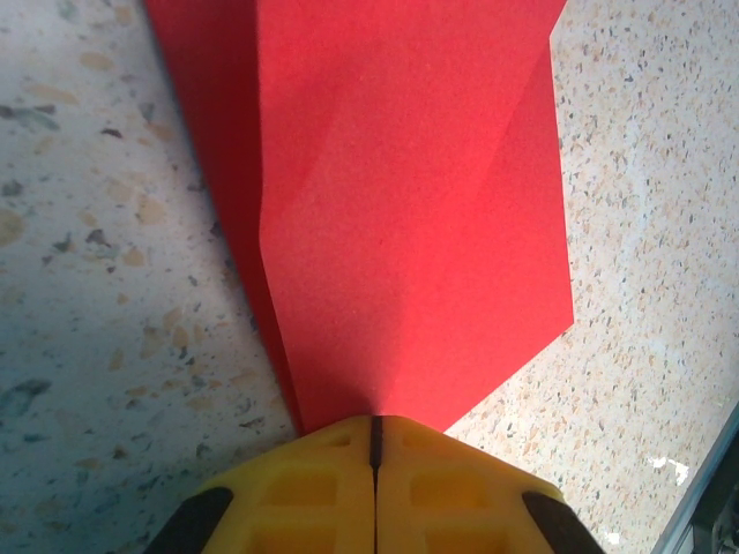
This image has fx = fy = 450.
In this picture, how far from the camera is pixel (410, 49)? Roughly 8.4 centimeters.
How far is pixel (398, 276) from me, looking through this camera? Roughly 9.1 centimeters.
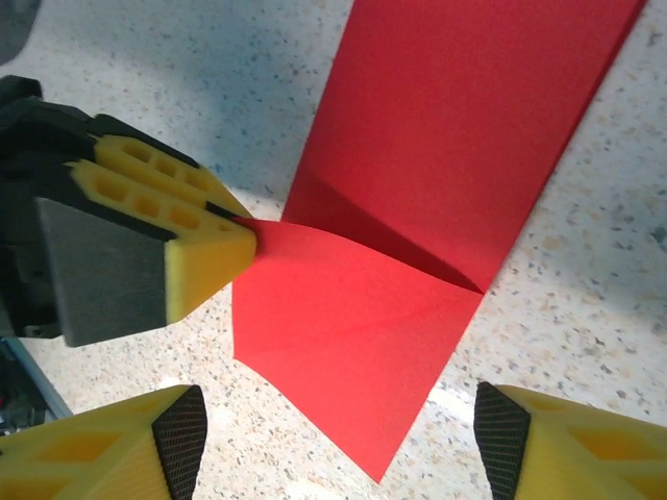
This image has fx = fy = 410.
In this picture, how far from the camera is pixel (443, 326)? Roughly 15.0 centimeters.
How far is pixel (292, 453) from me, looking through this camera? Roughly 20.0 centimeters.
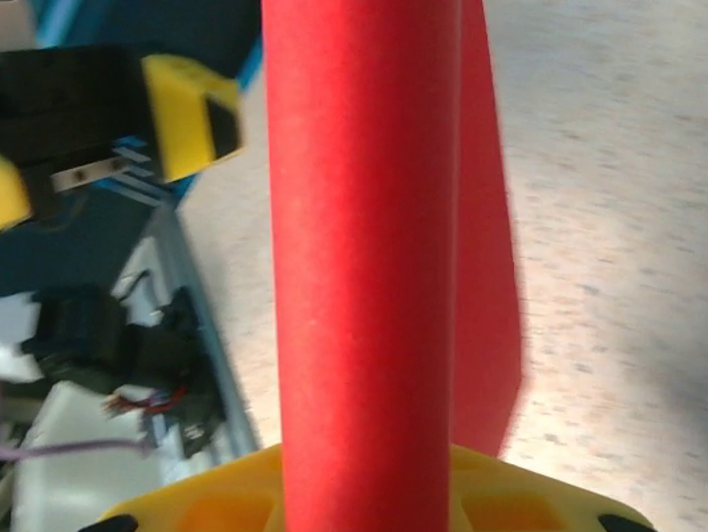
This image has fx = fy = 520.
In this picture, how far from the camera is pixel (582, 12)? Roughly 30.9 centimeters.
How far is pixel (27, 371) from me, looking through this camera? Roughly 42.3 centimeters.
